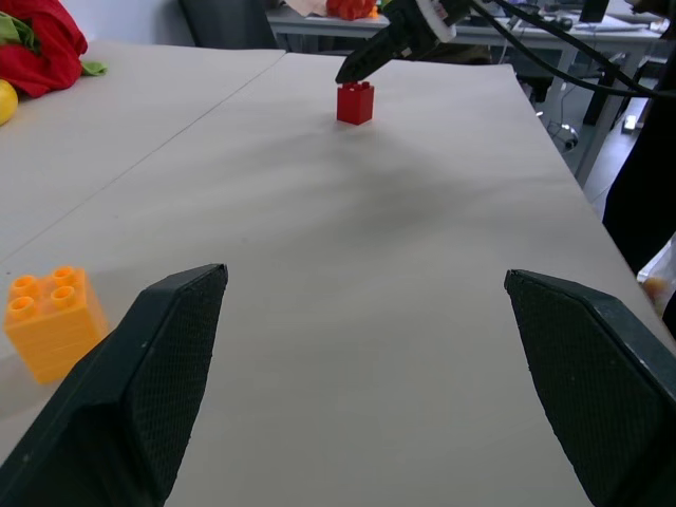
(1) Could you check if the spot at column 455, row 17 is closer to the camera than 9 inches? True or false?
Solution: false
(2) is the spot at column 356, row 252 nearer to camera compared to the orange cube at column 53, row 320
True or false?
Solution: false
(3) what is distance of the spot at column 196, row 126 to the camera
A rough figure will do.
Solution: 19 inches
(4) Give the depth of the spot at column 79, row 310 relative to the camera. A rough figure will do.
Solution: 7 inches
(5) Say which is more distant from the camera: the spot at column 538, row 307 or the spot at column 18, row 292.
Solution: the spot at column 18, row 292
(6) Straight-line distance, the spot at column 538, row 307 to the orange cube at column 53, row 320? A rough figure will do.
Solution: 8 inches
